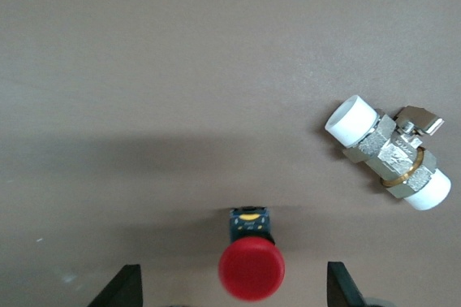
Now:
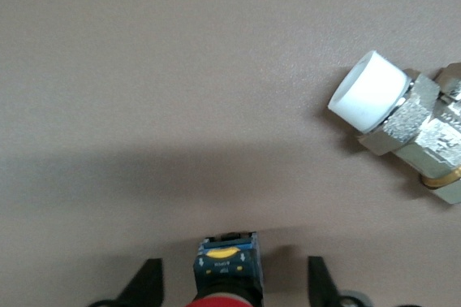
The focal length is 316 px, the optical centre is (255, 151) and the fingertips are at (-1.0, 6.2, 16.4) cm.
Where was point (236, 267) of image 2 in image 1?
[258, 226]
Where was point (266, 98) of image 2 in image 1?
[283, 116]
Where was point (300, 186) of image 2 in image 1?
[300, 178]
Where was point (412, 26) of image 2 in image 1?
[387, 77]
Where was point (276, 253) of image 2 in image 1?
[279, 223]
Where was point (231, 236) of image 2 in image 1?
[250, 208]
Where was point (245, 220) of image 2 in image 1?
[259, 198]
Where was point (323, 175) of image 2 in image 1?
[316, 172]
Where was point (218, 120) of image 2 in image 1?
[248, 128]
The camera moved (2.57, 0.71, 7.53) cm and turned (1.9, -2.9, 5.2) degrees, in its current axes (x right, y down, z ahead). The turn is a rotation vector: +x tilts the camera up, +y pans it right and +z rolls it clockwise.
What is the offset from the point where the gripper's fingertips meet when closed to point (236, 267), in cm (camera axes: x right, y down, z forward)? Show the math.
Same point in image 1: (258, 226)
Lens distortion: small
With the camera's turn undone = (258, 226) rotated by (-1.9, 2.9, -5.2) degrees = (281, 236)
Parallax in x = 281 - 236 = 45 px
Pixels from centre = 281 - 255 = 26 px
Depth = (focal length × move right - pixels from centre × move ahead) / parallax = (316 × 2.57 - 26 × 7.53) / 45 = (812.12 - 195.78) / 45 = 616.34 / 45 = 13.7 cm
Right of the camera = (x - centre x) × depth / focal length = (236 - 255) × 13.7 / 316 = -0.8 cm
Down from the camera = (y - centre y) × depth / focal length = (267 - 151) × 13.7 / 316 = 5.0 cm
Offset = (right, down, depth) - fingertips = (-0.8, 5.0, 13.7) - (-1.0, 6.2, 16.4) = (0.2, -1.2, -2.7) cm
Between the fingers? maybe
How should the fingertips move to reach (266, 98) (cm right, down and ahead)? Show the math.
Same point in image 1: (283, 116)
Lens distortion: small
With the camera's turn undone = (283, 116) rotated by (-1.9, 2.9, -5.2) degrees = (296, 123)
Parallax in x = 296 - 266 = 30 px
Pixels from centre = 296 - 255 = 41 px
Depth = (focal length × move right - pixels from centre × move ahead) / parallax = (316 × 2.57 - 41 × 7.53) / 30 = (812.12 - 308.73) / 30 = 503.39 / 30 = 16.8 cm
Right of the camera = (x - centre x) × depth / focal length = (266 - 255) × 16.8 / 316 = 0.6 cm
Down from the camera = (y - centre y) × depth / focal length = (98 - 151) × 16.8 / 316 = -2.8 cm
Offset = (right, down, depth) - fingertips = (0.6, -2.8, 16.8) - (-1.0, 6.2, 16.4) = (1.6, -9.0, 0.4) cm
Between the fingers? no
